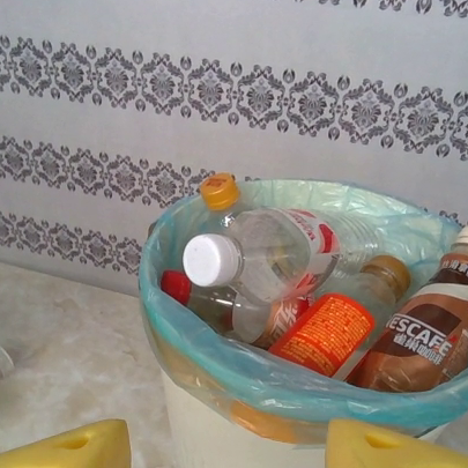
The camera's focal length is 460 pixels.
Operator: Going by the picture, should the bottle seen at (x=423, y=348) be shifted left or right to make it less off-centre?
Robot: Left
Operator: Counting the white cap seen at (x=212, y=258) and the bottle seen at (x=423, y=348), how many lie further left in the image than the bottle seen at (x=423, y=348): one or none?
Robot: One
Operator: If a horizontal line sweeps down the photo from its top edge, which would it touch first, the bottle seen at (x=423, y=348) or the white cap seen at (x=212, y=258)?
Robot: The white cap
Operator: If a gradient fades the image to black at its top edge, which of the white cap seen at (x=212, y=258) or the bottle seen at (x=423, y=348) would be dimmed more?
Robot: The white cap
